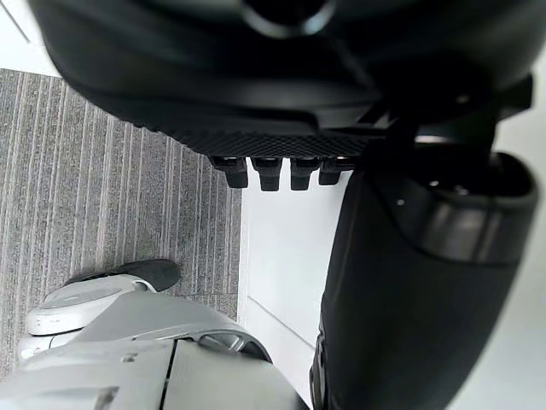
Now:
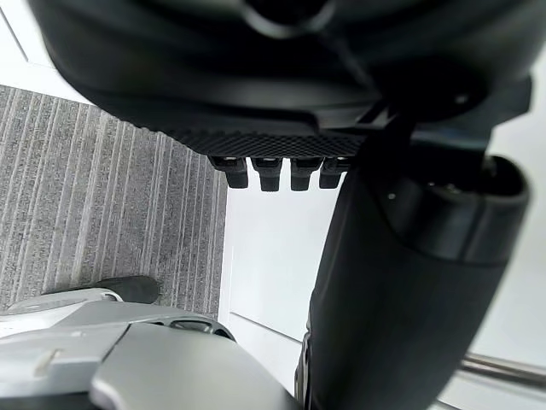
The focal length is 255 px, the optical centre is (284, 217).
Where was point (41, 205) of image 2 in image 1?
[60, 192]
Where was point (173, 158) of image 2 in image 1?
hidden
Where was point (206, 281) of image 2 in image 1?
[224, 263]
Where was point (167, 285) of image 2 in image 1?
[187, 268]
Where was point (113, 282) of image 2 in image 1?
[134, 266]
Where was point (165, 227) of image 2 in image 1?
[181, 210]
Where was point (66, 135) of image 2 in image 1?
[77, 118]
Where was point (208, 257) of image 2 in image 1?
[226, 239]
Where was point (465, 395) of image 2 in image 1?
out of view
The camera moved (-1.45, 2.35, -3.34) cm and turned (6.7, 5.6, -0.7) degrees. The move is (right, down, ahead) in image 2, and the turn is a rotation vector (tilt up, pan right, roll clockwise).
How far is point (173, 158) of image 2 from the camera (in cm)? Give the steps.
Match in image 1: hidden, so can't triangulate
Depth ≈ 60.0 cm
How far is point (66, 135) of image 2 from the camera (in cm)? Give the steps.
Match in image 1: (77, 118)
Lens distortion: small
Corrected for the turn = (77, 118) rotated by (-6.7, -5.6, 0.7) degrees = (43, 141)
Shift in x = 43 - 66 = -23 px
Pixels from centre = 43 - 284 = -241 px
Depth = (focal length · move right - pixels from centre · move ahead) / shift = (255 · (-1.45) - (-241) · (-3.34)) / (-23) = (-369.75 - 804.94) / (-23) = -1174.69 / (-23) = 51.1 cm
